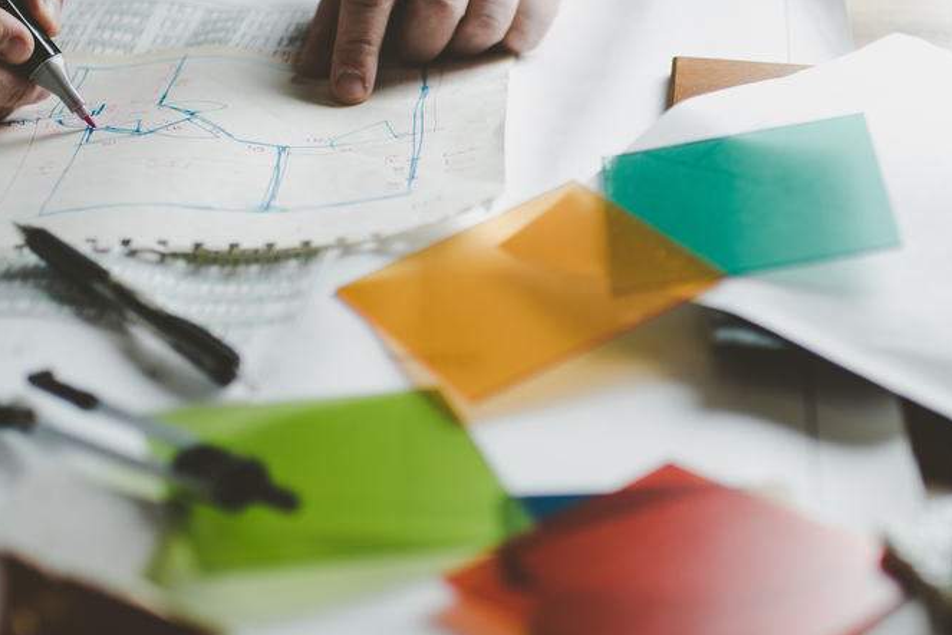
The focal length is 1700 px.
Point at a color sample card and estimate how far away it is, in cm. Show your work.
Location: (695, 589)
Opposite edges: (503, 575), (901, 596)
Span in pixels = sqrt((901 - 503)**2 + (596 - 575)**2) = 399 px
True span ~ 10.0 cm
Depth = focal length * true span / span in pixels = 1700 * 10.0 / 399 = 42.6 cm
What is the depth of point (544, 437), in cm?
49.6
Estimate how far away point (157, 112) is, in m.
0.684
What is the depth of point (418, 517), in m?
0.461
